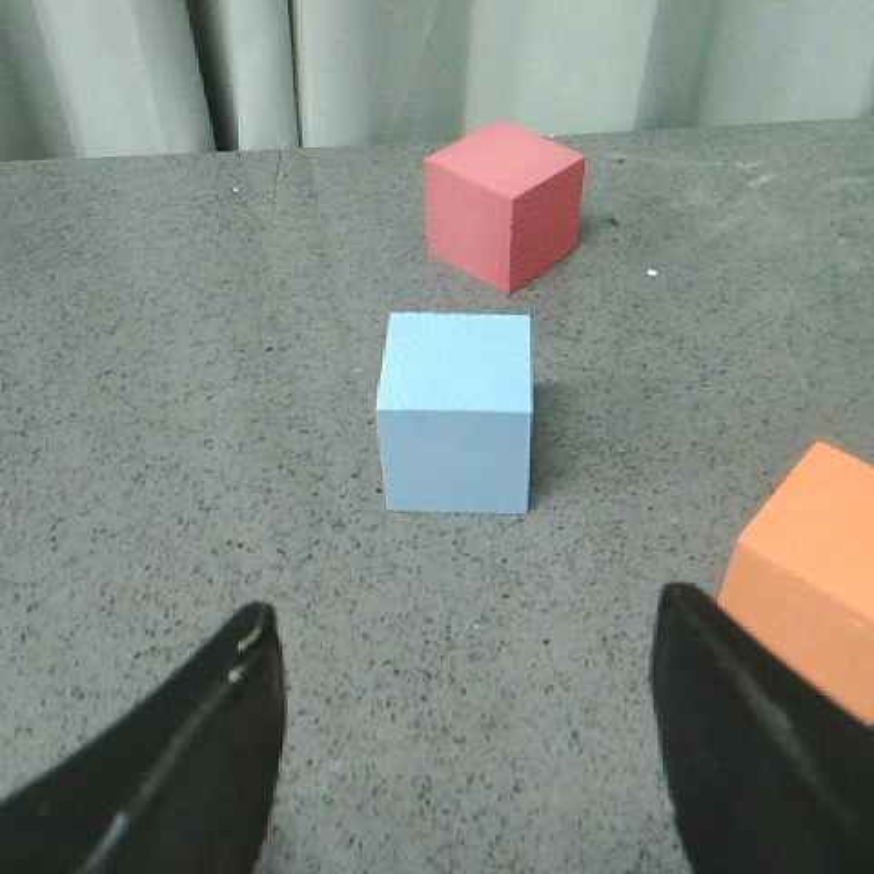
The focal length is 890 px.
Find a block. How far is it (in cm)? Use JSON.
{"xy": [505, 190], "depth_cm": 45.3}
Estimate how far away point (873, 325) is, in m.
0.468
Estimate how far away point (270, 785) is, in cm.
10.7
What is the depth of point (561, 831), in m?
0.287
